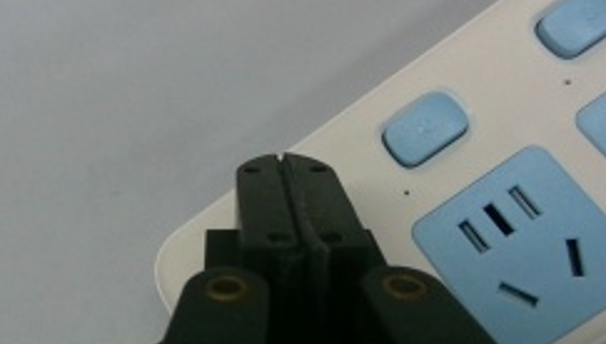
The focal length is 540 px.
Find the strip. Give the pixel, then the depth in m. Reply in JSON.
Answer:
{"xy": [507, 200], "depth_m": 0.122}

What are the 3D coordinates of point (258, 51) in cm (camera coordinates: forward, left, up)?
(17.3, 1.5, 3.9)

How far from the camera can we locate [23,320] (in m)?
0.17

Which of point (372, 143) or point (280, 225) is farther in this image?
point (372, 143)

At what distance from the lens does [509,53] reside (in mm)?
129

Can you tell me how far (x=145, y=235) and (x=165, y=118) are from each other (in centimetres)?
3.9

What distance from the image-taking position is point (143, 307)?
0.16 meters

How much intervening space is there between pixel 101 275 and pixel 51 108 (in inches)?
2.48

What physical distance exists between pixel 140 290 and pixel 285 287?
0.318 ft

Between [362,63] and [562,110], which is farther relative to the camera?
[362,63]

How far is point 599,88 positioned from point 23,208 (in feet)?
0.55

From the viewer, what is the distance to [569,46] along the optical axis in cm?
12.5

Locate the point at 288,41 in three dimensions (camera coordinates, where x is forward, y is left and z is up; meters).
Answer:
(0.173, 0.005, 0.042)

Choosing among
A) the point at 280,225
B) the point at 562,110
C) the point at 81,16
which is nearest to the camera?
the point at 280,225

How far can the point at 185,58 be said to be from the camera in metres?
0.18

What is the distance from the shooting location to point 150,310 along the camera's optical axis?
0.524ft

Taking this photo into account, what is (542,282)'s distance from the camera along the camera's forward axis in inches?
4.62

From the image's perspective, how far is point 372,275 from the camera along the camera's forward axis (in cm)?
7.6
